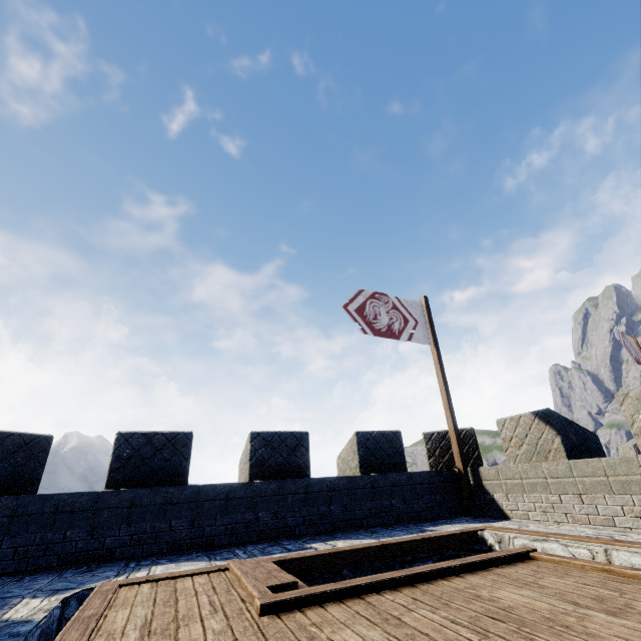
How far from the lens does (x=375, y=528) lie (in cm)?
674

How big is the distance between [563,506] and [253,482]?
5.71 meters

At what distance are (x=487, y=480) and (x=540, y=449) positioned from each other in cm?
142

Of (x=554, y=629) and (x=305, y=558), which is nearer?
(x=554, y=629)

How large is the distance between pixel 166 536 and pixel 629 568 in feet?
20.1

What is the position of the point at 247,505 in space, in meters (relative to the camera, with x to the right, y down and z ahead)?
(-1.37, 3.48, 6.04)

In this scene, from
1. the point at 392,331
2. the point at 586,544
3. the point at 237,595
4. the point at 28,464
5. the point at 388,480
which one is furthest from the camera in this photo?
the point at 392,331

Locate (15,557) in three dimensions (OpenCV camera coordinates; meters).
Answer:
(-4.44, 3.45, 4.66)

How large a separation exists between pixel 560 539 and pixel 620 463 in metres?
1.67

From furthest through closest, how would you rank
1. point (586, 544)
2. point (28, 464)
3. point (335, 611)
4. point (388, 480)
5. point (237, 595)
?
1. point (388, 480)
2. point (28, 464)
3. point (586, 544)
4. point (237, 595)
5. point (335, 611)

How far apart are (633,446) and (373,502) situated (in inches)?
471

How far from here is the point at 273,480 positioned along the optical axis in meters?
6.41

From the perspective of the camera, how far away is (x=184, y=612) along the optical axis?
2791 millimetres

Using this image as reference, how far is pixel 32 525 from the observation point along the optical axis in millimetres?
4863

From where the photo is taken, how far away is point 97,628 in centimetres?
259

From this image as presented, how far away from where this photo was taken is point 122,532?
5.22 m

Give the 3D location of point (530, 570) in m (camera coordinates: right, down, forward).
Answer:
(2.17, 2.59, 3.32)

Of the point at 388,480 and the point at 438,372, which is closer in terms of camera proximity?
the point at 388,480

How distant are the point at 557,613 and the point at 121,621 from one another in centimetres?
342

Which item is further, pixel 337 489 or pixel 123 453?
pixel 337 489

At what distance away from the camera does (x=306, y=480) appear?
664cm

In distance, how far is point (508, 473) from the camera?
22.4ft

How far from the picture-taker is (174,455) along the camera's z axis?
619 cm
